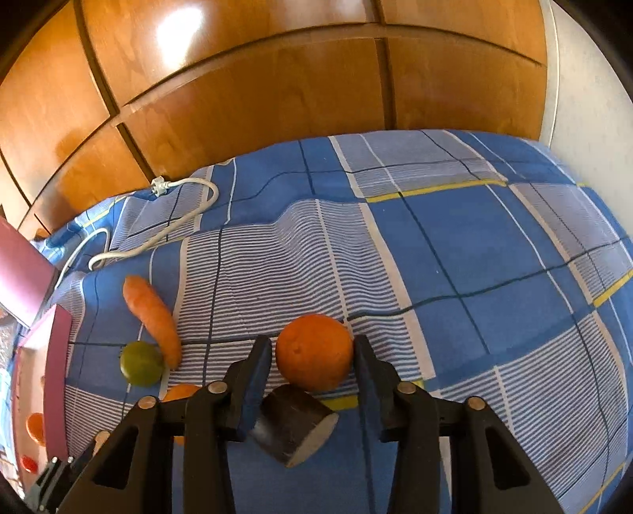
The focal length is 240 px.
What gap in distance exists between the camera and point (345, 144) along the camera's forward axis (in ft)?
0.861

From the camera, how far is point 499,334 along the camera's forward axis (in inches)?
4.36

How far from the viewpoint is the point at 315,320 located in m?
0.113

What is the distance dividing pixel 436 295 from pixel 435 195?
4.17 inches

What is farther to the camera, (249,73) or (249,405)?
(249,73)

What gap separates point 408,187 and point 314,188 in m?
0.088

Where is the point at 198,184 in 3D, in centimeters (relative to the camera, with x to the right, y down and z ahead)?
(-14.6, -11.9, 27.6)

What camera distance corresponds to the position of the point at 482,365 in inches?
4.08

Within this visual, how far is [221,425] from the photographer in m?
0.063

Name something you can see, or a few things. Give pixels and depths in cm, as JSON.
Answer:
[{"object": "orange", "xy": [314, 351], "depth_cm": 10.3}, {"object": "blue checked bedsheet", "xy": [474, 245], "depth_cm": 15.1}]

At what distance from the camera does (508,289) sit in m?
0.125

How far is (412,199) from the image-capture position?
0.192 m

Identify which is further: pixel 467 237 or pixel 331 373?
pixel 467 237

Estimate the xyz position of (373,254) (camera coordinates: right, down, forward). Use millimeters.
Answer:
(43, -15, 165)

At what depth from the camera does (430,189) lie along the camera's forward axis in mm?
196

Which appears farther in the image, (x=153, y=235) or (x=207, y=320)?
(x=153, y=235)

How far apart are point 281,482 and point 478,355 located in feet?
0.413

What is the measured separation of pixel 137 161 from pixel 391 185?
14.96 inches
